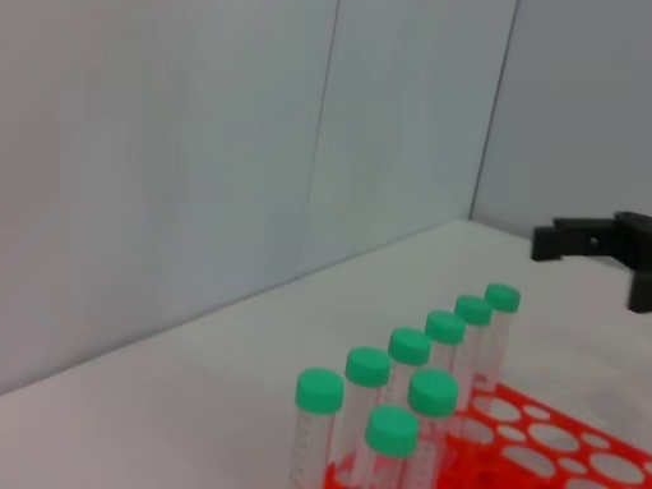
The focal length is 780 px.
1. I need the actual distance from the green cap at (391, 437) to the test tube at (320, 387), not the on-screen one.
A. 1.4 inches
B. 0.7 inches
A
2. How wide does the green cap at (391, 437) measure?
0.8 inches
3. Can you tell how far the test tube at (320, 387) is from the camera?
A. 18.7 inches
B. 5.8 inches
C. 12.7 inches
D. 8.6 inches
C
